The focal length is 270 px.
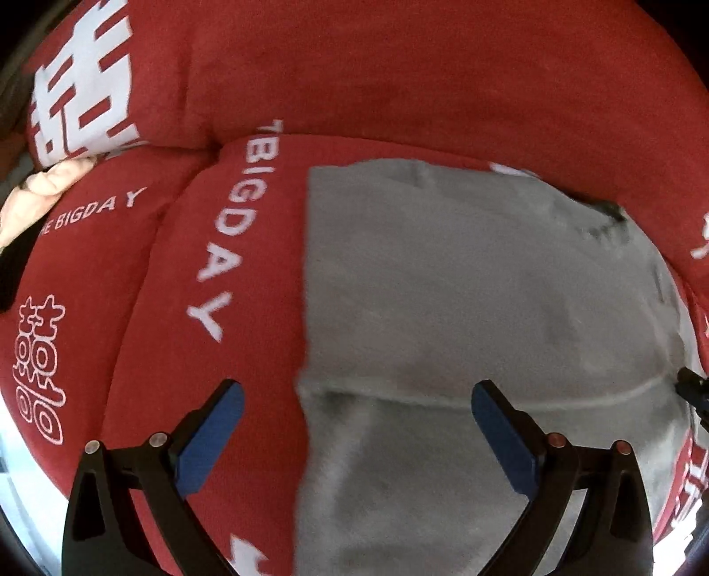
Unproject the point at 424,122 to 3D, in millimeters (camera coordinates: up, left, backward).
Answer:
(142, -54, -179)

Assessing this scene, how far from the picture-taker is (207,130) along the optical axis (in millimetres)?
223

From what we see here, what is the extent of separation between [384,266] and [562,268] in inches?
5.82

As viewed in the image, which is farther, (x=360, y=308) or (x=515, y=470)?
(x=360, y=308)

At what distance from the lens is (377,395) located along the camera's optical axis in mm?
132

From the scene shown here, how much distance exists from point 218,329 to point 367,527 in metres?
0.152

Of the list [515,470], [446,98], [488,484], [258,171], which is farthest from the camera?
[258,171]

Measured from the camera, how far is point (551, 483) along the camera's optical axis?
0.046 m

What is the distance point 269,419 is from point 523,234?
218 mm

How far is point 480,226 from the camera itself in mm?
177

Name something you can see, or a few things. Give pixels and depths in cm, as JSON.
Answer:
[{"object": "red cushion", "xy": [146, 274], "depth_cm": 20.4}, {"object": "small grey garment", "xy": [479, 301], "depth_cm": 15.7}, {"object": "raised red backrest", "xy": [399, 75], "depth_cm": 14.1}]

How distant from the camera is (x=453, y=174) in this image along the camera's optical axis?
196 millimetres

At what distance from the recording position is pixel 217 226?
0.200 metres

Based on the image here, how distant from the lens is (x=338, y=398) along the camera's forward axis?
135 millimetres

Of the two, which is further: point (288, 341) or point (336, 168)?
point (336, 168)

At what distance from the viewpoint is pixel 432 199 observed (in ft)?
0.600

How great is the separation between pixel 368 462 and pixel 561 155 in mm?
271

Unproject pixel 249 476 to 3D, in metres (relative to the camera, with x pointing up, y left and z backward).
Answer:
(-0.105, 0.064, -0.131)
